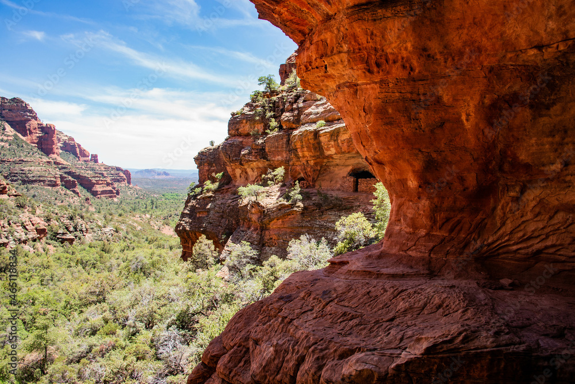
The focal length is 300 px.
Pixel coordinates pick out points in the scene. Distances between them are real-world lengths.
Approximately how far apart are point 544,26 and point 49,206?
8113cm

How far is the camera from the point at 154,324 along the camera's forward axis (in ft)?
65.9

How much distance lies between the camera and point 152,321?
67.4ft

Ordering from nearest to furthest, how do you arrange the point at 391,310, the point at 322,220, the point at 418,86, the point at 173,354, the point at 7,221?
the point at 391,310
the point at 418,86
the point at 173,354
the point at 322,220
the point at 7,221

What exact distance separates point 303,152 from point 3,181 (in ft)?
197

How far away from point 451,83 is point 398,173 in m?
2.38

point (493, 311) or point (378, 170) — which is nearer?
point (493, 311)

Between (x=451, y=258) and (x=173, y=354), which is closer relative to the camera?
(x=451, y=258)

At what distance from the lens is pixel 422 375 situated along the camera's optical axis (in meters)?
3.94

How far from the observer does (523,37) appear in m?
4.97

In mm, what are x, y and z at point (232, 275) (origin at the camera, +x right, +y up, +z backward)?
(-4354, -6565, -23328)

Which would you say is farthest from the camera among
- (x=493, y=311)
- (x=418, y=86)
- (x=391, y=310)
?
(x=418, y=86)

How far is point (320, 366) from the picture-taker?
4.70 meters

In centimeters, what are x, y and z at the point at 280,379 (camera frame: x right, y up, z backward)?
(-11, -323, -512)

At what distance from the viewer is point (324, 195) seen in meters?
24.1

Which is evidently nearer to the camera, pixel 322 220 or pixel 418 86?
pixel 418 86

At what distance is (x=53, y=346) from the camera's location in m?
20.0

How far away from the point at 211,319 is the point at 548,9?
18041mm

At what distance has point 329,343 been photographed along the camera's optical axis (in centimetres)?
492

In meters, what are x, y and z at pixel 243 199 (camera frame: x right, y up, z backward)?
(-4.18, -0.68, -28.28)

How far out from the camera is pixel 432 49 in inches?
226

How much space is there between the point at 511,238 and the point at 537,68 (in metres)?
3.11

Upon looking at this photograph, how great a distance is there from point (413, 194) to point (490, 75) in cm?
296
